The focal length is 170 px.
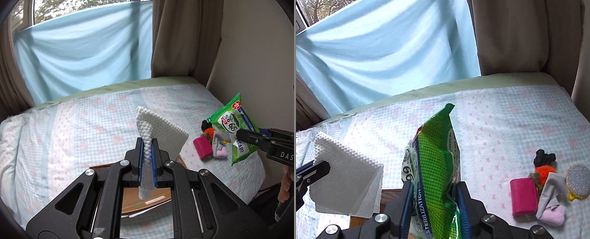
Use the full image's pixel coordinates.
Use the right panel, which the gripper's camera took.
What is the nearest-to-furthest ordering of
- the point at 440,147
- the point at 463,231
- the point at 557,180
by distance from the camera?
the point at 463,231 → the point at 440,147 → the point at 557,180

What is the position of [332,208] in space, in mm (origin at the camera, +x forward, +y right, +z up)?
(159, -146, -112)

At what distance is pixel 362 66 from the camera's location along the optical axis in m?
0.976

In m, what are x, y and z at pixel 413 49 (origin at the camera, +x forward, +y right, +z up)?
(0.931, -0.169, 0.429)

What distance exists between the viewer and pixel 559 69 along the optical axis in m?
0.707

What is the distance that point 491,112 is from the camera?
627mm

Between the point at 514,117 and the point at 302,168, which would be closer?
the point at 302,168

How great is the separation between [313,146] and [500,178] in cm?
105.6

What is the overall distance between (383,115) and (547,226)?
80.7 centimetres

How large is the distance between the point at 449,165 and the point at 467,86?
713 mm

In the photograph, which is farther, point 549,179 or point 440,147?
point 549,179

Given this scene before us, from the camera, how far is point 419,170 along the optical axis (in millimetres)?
101

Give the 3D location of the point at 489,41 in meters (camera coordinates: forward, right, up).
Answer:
(0.706, 0.222, 0.377)

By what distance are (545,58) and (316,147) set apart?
93.8 centimetres

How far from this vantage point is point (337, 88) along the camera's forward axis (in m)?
1.081

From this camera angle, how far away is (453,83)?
0.825 meters

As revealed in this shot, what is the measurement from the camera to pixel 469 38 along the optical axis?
0.892 metres

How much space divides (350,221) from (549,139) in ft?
2.223

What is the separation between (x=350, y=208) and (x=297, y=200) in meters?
0.091

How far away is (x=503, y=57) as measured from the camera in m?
0.756

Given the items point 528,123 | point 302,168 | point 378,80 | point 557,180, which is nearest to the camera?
point 302,168

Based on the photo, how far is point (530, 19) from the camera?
56.3 cm

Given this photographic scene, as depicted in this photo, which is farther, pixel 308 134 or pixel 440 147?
pixel 308 134
